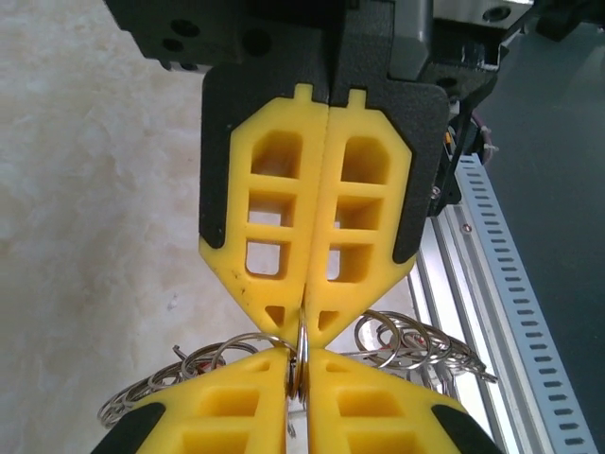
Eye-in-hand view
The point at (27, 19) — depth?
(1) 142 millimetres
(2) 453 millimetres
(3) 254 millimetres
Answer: 2
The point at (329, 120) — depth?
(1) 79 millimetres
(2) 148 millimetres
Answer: 1
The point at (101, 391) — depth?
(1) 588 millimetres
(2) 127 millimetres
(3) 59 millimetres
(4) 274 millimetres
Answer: 4
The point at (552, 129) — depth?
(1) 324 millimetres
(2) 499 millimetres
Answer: 2
